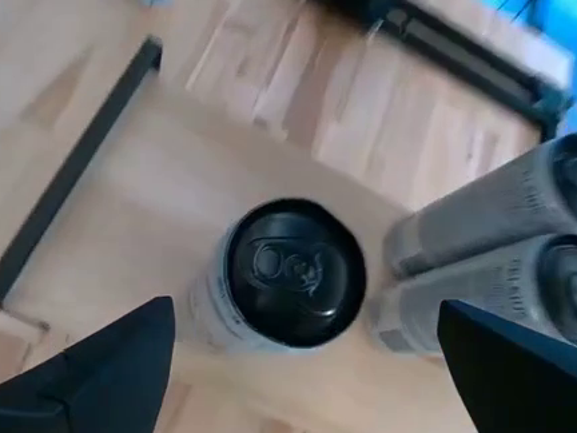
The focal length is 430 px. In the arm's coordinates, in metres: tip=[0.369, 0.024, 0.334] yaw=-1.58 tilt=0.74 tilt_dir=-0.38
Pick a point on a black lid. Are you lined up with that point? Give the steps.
Black lid: pixel (297, 269)
Where the gripper would land if lowered straight down: (271, 331)
Offset right in the picture ~ 0.009 m
Offset up in the picture ~ 0.022 m
Picture right, in the arm's axes = (cos(yaw), sin(yaw)) = (cos(-1.58), sin(-1.58)) = (-0.009, -1.000)
Picture up, in the arm's axes = (-sin(yaw), cos(yaw)) = (1.000, -0.009)
Move = offset right * picture right + offset up * picture up = 0.009 * (-0.009, -1.000) + 0.022 * (1.000, -0.009) = (0.022, -0.009) m
New position = tip + move = (0.369, 0.024) + (0.022, -0.009) = (0.391, 0.015) m
Distance to move = sqrt(0.022**2 + (-0.009)**2) = 0.024 m
Lined up (within 0.02 m)? 0.024 >= 0.02, so no
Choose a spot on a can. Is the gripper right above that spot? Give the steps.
Can: pixel (554, 193)
Where the gripper would land if lowered straight down: (271, 331)
Offset right in the picture ~ 0.144 m
Offset up in the picture ~ 0.071 m
Picture right, in the arm's axes = (cos(yaw), sin(yaw)) = (cos(-1.58), sin(-1.58)) = (-0.009, -1.000)
Picture up, in the arm's axes = (-sin(yaw), cos(yaw)) = (1.000, -0.009)
Move = offset right * picture right + offset up * picture up = 0.144 * (-0.009, -1.000) + 0.071 * (1.000, -0.009) = (0.070, -0.145) m
New position = tip + move = (0.369, 0.024) + (0.070, -0.145) = (0.439, -0.121) m
Distance to move = sqrt(0.070**2 + (-0.145)**2) = 0.161 m
Lined up (within 0.02 m)? 0.161 >= 0.02, so no
